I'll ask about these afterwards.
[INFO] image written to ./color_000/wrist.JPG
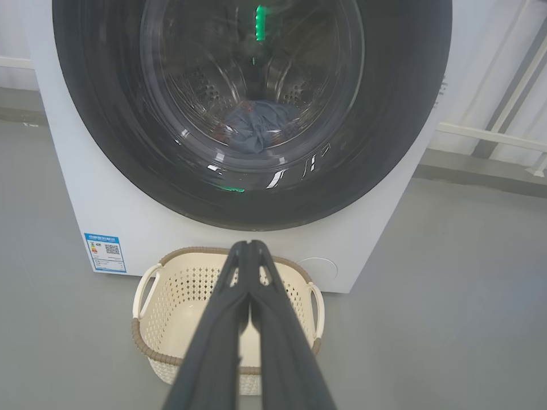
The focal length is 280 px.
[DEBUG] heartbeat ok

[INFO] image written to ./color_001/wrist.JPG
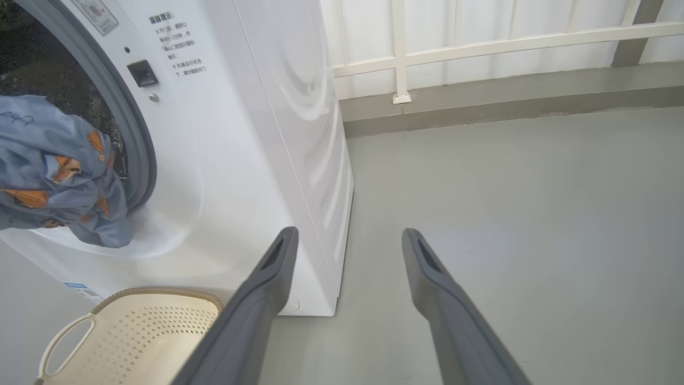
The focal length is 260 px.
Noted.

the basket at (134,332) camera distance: 49.5 centimeters.
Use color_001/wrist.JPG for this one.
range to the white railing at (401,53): 92.6 centimeters.
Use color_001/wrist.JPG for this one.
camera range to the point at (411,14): 89.4 centimeters.
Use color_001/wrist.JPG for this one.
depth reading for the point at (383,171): 85.6 centimeters.
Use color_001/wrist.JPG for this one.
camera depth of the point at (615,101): 85.8 centimeters.
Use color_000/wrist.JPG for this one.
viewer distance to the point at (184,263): 53.7 centimeters.
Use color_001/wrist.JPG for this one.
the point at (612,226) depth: 52.3 centimeters.
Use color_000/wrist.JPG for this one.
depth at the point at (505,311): 73.1 centimeters.
